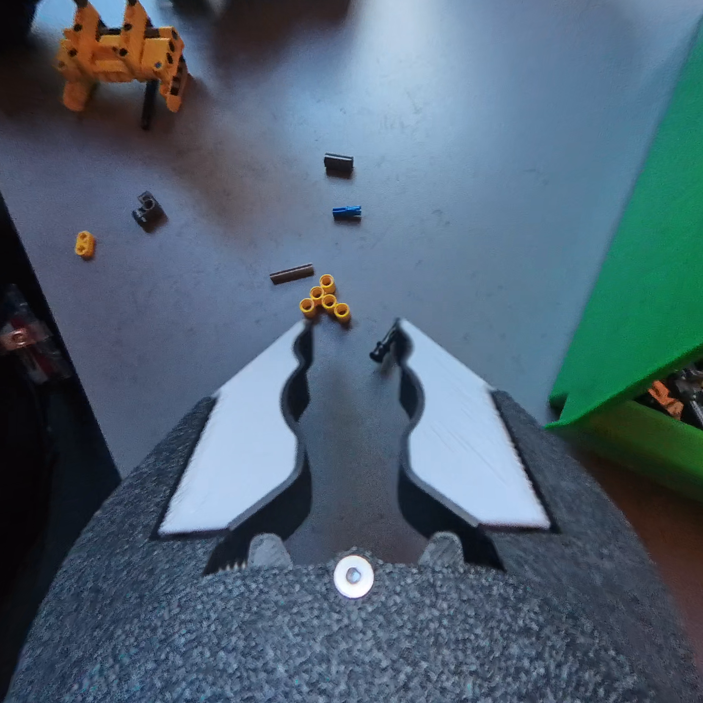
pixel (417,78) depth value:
212 mm
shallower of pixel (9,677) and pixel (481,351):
pixel (481,351)
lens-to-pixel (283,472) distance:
71 mm
